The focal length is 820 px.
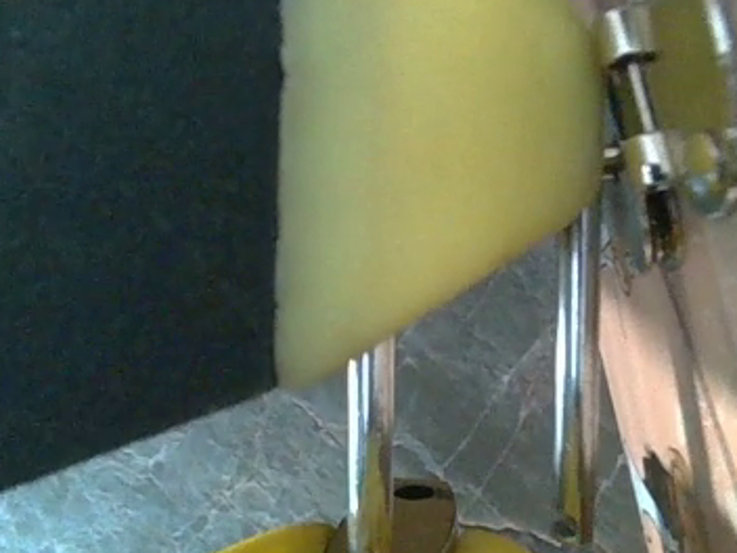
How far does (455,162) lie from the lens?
5.4cm

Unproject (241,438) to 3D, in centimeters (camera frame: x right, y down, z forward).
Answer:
(-2.0, 2.6, 13.3)

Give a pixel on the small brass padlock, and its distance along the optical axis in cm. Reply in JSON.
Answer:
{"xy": [398, 551], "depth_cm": 8.4}

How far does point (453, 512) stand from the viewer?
3.56 inches

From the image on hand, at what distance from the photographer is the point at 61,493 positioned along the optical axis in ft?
0.441

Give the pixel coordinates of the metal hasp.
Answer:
(689, 86)

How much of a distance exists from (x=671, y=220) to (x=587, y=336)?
1.4cm

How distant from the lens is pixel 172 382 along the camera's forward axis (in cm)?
4.8

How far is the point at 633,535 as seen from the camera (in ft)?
0.410

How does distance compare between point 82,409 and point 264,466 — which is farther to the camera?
point 264,466

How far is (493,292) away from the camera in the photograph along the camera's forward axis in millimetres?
133

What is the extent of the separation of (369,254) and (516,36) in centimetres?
2.0

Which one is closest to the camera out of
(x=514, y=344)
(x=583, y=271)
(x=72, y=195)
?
(x=72, y=195)

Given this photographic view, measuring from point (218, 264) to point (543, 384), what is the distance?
91 millimetres

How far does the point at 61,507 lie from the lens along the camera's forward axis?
13.4 centimetres

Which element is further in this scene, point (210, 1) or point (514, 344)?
point (514, 344)

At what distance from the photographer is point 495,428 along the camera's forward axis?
129mm

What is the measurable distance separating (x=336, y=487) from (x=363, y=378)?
0.062m

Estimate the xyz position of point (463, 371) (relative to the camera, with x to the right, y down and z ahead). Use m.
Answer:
(0.015, 0.015, 0.131)
